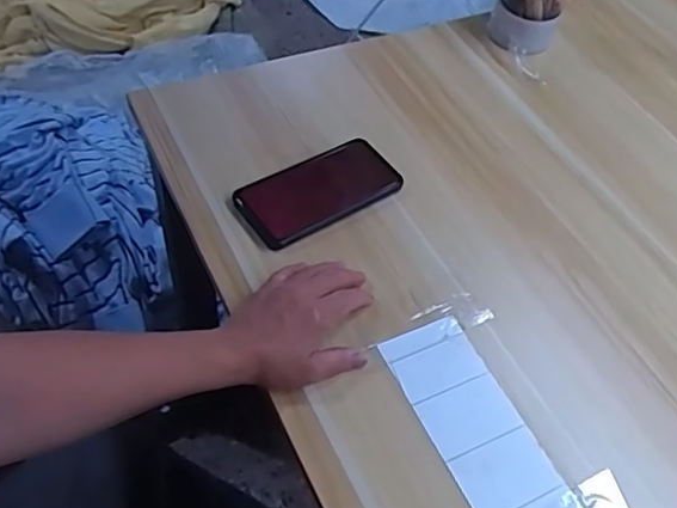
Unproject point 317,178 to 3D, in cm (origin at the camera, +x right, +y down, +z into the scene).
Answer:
(-2.1, -7.3, 64.6)

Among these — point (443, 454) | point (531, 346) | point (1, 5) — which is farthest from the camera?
point (1, 5)

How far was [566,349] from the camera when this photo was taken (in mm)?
550

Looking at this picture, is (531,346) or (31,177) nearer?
(531,346)

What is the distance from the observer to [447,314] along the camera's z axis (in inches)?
22.65

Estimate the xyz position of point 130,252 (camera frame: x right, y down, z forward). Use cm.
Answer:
(-34.6, -0.2, 111.0)

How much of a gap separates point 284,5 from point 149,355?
5.984ft

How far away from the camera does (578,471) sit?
19.67 inches

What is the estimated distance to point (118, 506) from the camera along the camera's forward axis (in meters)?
0.597

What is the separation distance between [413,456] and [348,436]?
51 mm

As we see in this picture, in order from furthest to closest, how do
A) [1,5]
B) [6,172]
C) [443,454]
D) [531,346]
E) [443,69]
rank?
[1,5] > [6,172] > [443,69] > [531,346] > [443,454]

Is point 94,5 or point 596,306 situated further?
point 94,5

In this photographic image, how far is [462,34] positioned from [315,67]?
193 millimetres

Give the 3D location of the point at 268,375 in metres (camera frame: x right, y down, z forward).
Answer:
(-0.053, 0.092, 0.502)

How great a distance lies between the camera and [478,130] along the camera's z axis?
2.349 feet

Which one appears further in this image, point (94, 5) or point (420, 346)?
point (94, 5)

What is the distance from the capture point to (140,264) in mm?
1111

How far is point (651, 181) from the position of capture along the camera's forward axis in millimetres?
713

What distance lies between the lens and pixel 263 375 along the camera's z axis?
50.0 cm

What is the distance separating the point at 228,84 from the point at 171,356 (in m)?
0.358

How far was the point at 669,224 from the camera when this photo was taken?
0.703m

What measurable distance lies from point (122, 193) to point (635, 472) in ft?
3.060

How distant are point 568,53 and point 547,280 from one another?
34.3 cm
